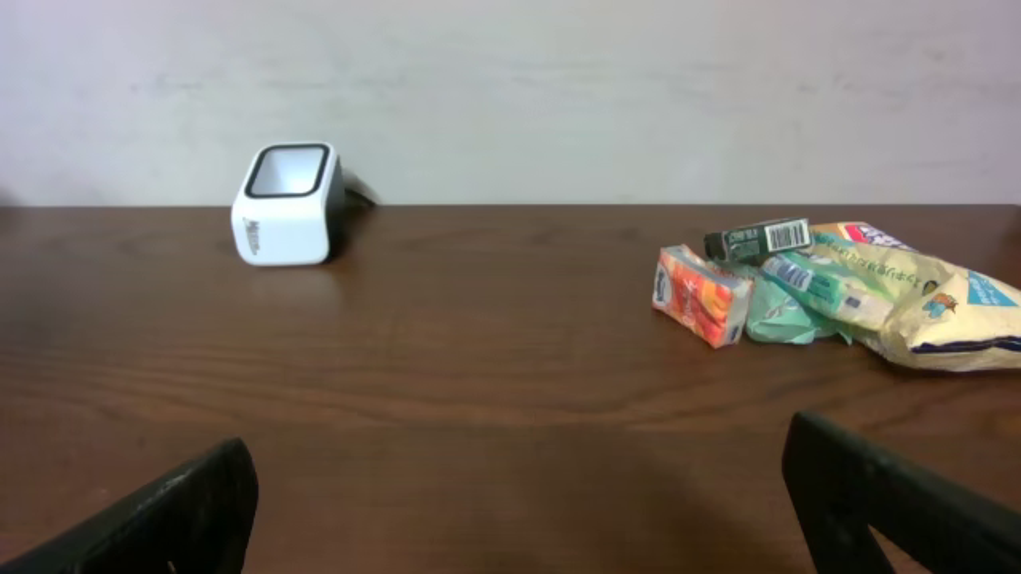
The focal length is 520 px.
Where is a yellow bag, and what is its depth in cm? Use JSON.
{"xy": [951, 324], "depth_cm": 30.1}
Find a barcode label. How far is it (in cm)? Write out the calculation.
Location: (788, 236)
Edge pixels: (768, 239), (807, 232)
Apparent size = sqrt((807 - 768)**2 + (239 - 232)**2) = 40 px
Real size ~ 3.0 cm
Distance from the camera = focal length * real size / apparent size = 520 * 3.0 / 40 = 39.0 cm
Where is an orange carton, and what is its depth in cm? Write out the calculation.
Location: (699, 294)
Edge pixels: (656, 273), (743, 319)
Apparent size = sqrt((743 - 656)**2 + (319 - 273)**2) = 98 px
Real size ~ 7.1 cm
Distance from the camera = focal length * real size / apparent size = 520 * 7.1 / 98 = 37.7 cm
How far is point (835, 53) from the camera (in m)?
0.516
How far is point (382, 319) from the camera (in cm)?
42.3
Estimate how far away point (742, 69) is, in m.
0.528
